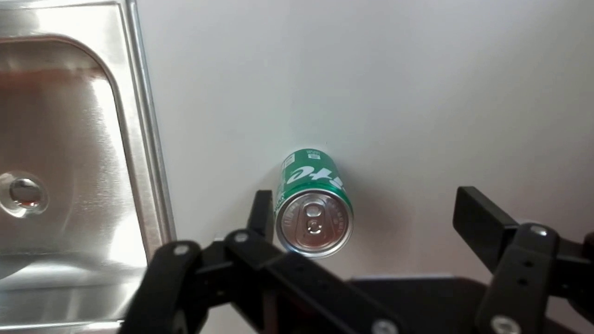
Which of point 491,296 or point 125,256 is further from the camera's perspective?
point 125,256

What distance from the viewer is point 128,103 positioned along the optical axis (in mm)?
303

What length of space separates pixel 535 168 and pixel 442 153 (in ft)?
0.310

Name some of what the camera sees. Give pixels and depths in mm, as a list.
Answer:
- can [313, 222]: 239 mm
- sink [70, 139]: 318 mm

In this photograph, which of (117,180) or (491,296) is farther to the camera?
(117,180)

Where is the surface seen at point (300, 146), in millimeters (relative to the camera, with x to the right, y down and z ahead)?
(1, -20, 321)

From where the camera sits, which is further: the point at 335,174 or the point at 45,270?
the point at 45,270

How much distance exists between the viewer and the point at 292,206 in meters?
0.235

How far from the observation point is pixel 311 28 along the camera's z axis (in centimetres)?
29.0

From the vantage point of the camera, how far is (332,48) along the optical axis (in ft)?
0.969

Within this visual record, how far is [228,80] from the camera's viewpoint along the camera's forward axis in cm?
30.2

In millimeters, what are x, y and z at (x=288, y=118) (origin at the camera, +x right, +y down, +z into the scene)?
(-10, -46, 313)

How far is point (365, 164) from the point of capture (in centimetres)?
32.7

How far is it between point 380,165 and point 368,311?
0.263 meters

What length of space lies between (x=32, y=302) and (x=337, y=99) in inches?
15.45

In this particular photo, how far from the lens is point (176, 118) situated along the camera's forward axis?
1.022ft

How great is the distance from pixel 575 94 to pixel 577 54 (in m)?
0.035

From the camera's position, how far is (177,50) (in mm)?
294
